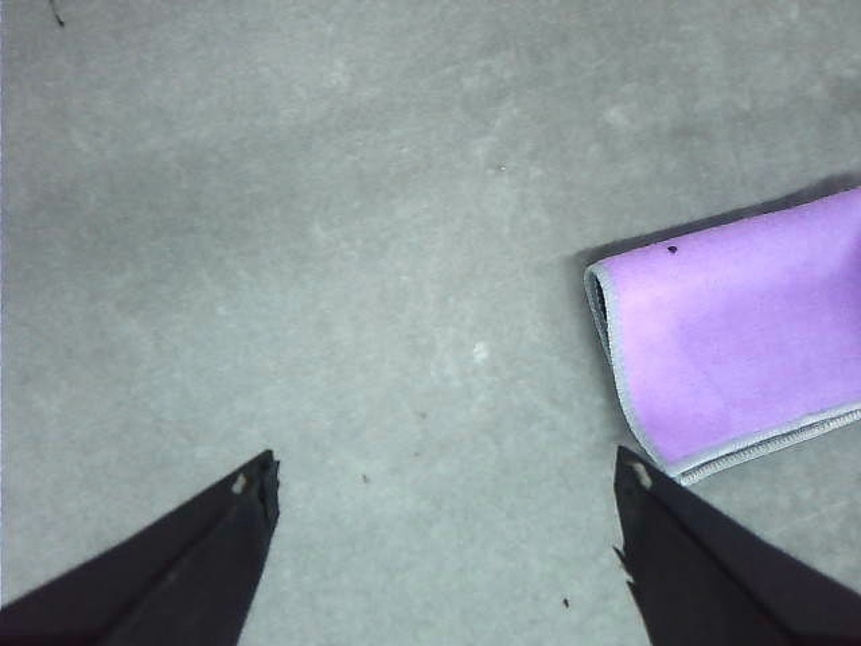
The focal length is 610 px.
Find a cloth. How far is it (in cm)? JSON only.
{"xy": [731, 322], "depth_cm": 32.4}
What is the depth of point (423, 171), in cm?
31.4
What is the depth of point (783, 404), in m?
0.325
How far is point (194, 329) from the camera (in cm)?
29.7
